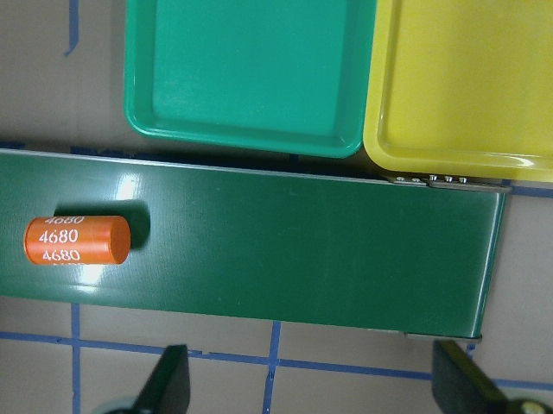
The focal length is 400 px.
Question: Need to know: does aligning with the orange cylinder require a leftward move of the jaws?
Options: Yes | No
Answer: Yes

Question: With 0.4 metres more along my pointing direction, would I still be short of the orange cylinder?
Options: No | Yes
Answer: No

